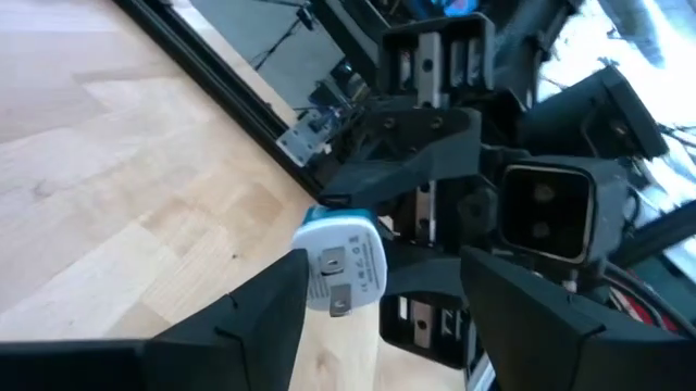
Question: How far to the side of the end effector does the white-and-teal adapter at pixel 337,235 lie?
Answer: Left 1.4 centimeters.

